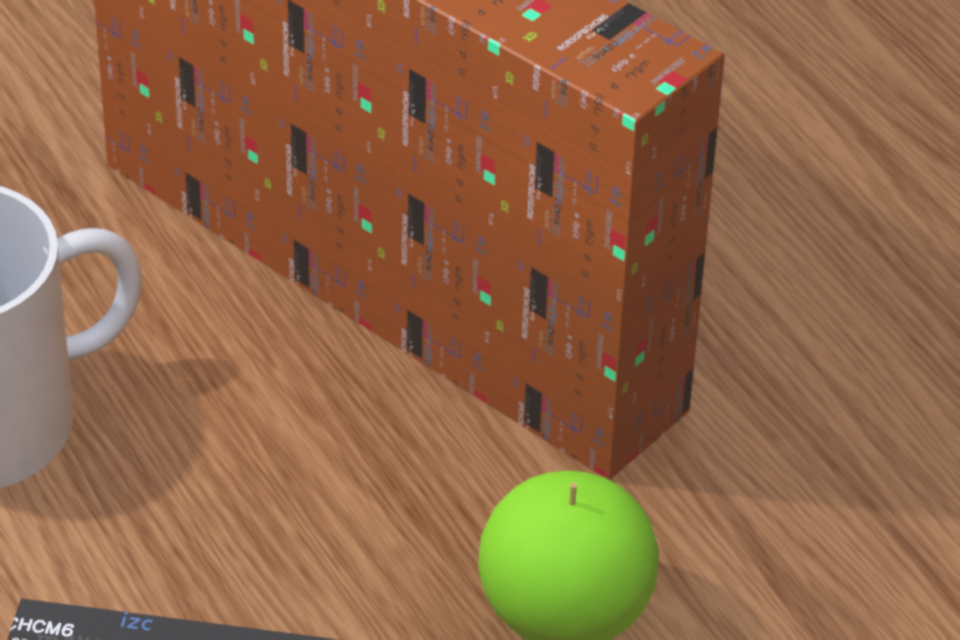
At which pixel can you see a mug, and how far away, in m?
(42, 330), 1.242 m

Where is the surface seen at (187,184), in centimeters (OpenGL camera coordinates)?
(-13.0, 6.0, -138.6)

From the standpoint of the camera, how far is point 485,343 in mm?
1296

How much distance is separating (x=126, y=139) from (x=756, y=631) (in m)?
0.376

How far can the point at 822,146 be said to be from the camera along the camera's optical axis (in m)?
1.446

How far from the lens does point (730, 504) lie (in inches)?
50.45

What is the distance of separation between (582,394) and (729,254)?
0.153m

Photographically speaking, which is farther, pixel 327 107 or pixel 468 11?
pixel 327 107

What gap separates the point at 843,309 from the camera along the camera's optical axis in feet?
4.484

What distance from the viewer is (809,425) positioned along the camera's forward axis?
4.315 ft

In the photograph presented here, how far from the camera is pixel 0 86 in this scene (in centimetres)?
146.3

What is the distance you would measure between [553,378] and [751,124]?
0.234m

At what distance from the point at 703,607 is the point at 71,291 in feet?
1.052

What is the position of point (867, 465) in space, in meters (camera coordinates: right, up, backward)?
(0.161, -0.061, -1.299)

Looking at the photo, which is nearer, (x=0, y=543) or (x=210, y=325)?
(x=0, y=543)

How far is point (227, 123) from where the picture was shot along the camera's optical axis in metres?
1.338

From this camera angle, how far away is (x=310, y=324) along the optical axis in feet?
4.437

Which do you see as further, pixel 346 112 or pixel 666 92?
pixel 346 112
